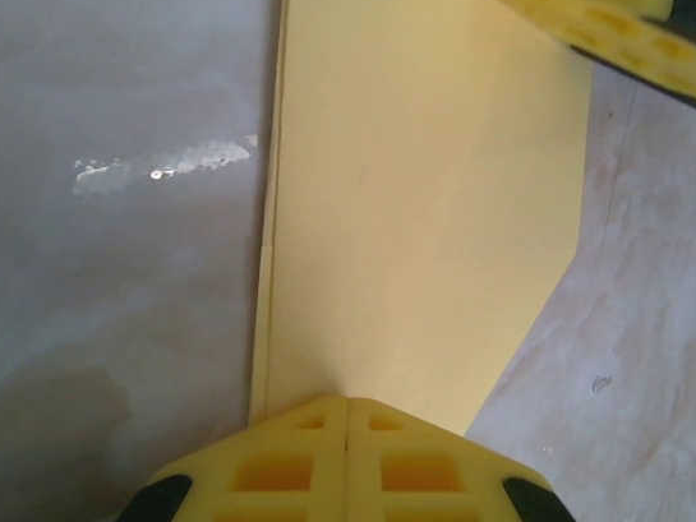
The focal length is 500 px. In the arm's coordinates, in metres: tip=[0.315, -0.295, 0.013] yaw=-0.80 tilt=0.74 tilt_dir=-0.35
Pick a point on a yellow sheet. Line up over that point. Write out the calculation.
Yellow sheet: pixel (423, 204)
Where the gripper would land: (338, 418)
Gap right in the picture: about 0.021 m
Gap up in the picture: about 0.040 m
Picture right, in the arm's axes = (cos(yaw), sin(yaw)) = (cos(-0.80), sin(-0.80)) = (0.697, -0.717)
Picture up, in the arm's axes = (-sin(yaw), cos(yaw)) = (0.717, 0.697)
Move = gap right * picture right + gap up * picture up = 0.021 * (0.697, -0.717) + 0.040 * (0.717, 0.697) = (0.043, 0.013) m
New position = tip + move = (0.315, -0.295) + (0.043, 0.013) = (0.358, -0.282) m
Length of the move = sqrt(0.043^2 + 0.013^2) = 0.045 m
Lined up to begin with (within 0.02 m)? 0.045 >= 0.02, so no
